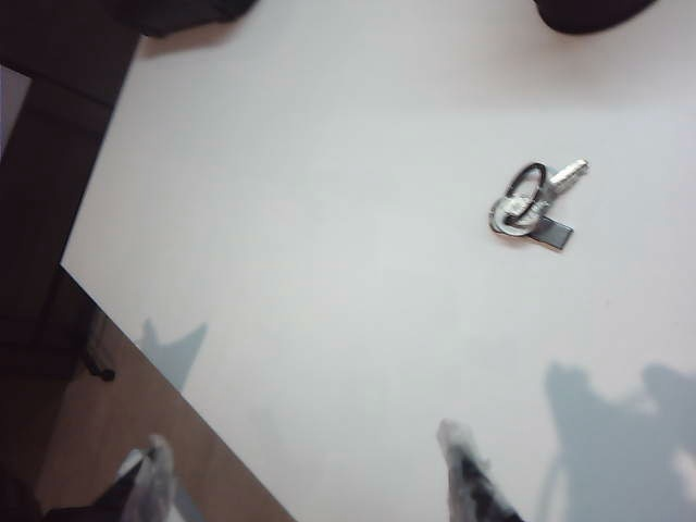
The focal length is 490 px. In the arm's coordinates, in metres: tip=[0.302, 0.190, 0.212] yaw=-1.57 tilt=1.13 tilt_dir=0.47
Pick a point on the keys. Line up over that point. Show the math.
Keys: pixel (530, 203)
Spot straight below the gripper: (621, 466)
Error right in the picture ≈ -0.020 m
Error up in the picture ≈ 0.130 m
Picture right, in the arm's axes = (cos(yaw), sin(yaw)) = (cos(-1.57), sin(-1.57)) = (0.001, -1.000)
Picture up, in the arm's axes = (-sin(yaw), cos(yaw)) = (1.000, 0.001)
Move = error right × picture right + error up × picture up = -0.020 × (0.001, -1.000) + 0.130 × (1.000, 0.001) = (0.130, 0.020) m
Goal = tip + move = (0.302, 0.190) + (0.130, 0.020) = (0.432, 0.210) m
Distance to move = √(0.130² + 0.020²) = 0.132 m
Lined up before moving (within 0.02 m)? 0.132 ≥ 0.02, so no
